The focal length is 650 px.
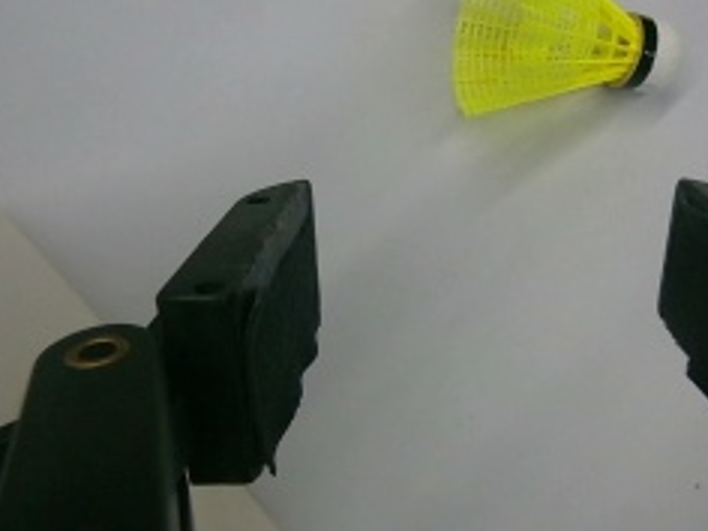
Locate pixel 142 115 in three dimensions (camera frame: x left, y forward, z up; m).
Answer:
(0.077, 0.253, 0.056)

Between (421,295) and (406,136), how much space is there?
6.1 cm

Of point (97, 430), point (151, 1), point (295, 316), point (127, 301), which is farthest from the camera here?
point (151, 1)

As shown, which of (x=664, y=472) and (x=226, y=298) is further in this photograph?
(x=664, y=472)

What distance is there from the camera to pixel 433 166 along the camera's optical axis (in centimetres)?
24.0

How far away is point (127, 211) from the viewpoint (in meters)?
0.244

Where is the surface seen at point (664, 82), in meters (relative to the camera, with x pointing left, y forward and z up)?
(-0.114, 0.225, 0.068)

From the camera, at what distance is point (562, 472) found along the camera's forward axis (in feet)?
0.699

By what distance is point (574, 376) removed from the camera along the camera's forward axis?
220mm

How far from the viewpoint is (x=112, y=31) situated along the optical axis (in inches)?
10.31

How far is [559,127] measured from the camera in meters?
0.240

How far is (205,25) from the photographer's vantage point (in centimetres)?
26.0

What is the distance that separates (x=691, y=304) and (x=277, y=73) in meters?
0.195

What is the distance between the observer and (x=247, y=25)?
0.259 metres

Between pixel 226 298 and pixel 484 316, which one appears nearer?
pixel 226 298

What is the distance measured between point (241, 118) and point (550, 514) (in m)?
0.179

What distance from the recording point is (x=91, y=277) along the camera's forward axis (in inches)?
9.44

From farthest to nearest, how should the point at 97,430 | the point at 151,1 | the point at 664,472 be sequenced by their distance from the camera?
the point at 151,1 → the point at 664,472 → the point at 97,430

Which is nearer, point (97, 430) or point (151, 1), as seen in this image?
point (97, 430)

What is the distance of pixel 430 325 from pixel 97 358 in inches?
6.29

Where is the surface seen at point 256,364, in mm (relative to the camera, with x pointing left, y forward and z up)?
(11, 80, -12)

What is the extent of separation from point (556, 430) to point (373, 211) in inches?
3.96

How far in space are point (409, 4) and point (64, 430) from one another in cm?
23.0
